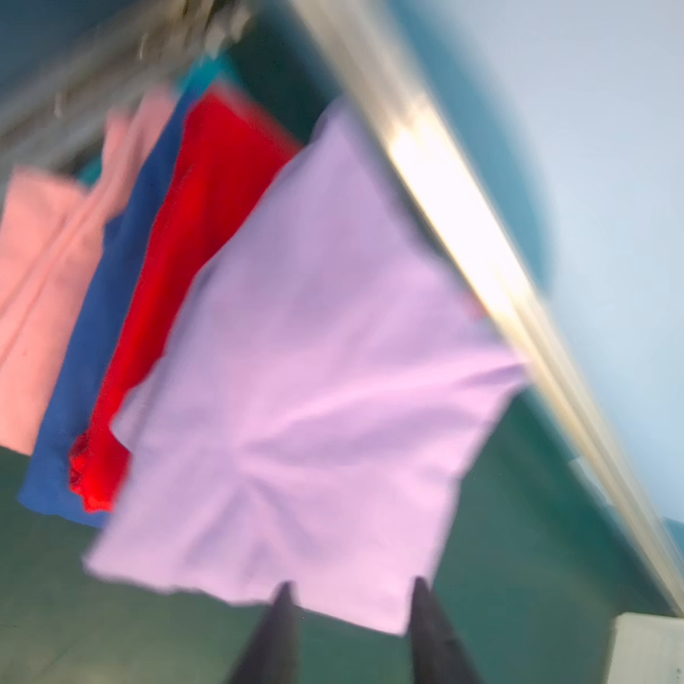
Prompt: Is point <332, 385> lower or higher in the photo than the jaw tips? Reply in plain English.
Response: In the photo, point <332, 385> appears higher than the jaw tips.

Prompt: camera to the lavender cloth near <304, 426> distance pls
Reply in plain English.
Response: The z-distance from the camera to the lavender cloth near <304, 426> is 18.8 cm.

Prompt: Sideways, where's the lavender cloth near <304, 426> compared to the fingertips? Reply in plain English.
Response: The lateral move that lines the hand up with the lavender cloth near <304, 426> is 2.2 cm left.

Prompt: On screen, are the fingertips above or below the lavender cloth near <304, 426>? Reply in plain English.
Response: The fingertips appear below the lavender cloth near <304, 426> in the photo.

